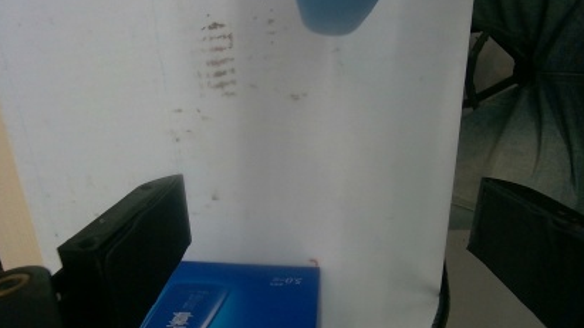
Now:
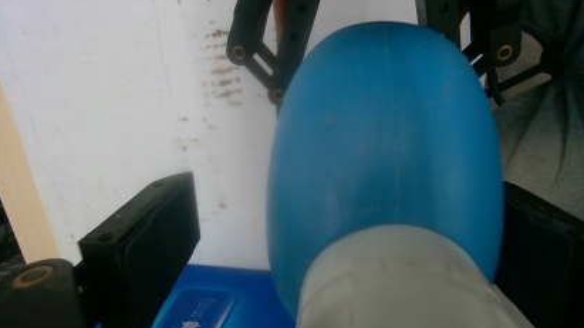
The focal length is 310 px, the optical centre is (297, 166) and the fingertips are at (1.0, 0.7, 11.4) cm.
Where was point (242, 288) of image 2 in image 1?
[235, 282]
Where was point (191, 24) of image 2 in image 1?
[187, 17]
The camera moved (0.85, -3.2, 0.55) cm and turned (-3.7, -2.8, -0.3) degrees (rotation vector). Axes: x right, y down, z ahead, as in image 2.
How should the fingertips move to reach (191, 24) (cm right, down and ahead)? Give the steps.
Match in image 1: (187, 17)
Lens distortion: small
Without the rotation = (187, 17) rotated by (3.7, 2.8, 0.3) degrees = (201, -6)
Shift in y = -6 − 24 = -30 px
Pixels from centre = -6 − 166 = -172 px
Depth = (focal length × move down − pixels from centre × move ahead) ÷ shift = (310 × (-3.2) − (-172) × 0.55) ÷ (-30) = (-992 − (-94.6)) ÷ (-30) = -897.4 ÷ (-30) = 29.9 cm
Right of the camera ≈ -10.4 cm
Down from the camera ≈ -13.8 cm
Offset = (right, down, depth) − fingertips = (-10.4, -13.8, 29.9) − (1.0, 0.7, 11.4) = (-11.4, -14.5, 18.5) cm
Would closing now pinch that exact spot? no
